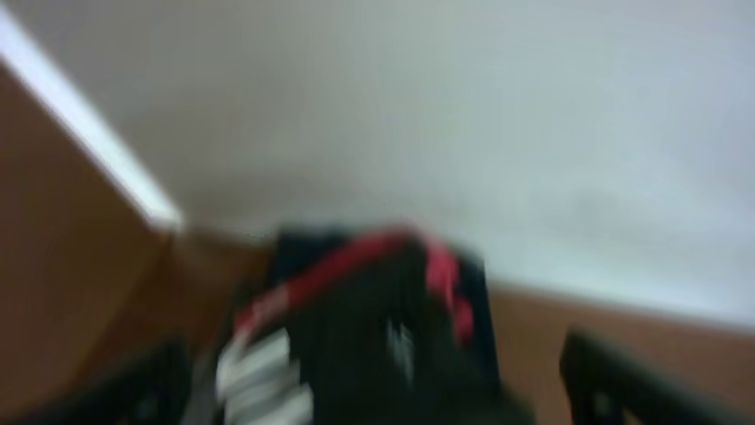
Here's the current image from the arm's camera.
Question: how far till the fingertips are even with the dark garment at column 302, row 248
I need it in inches. Digits only.
Answer: 12.6

Question: What's the sideways correction so the jaws line up with the dark garment at column 302, row 248? I need it in inches. Digits only. Count right as positive.
Answer: -3.6

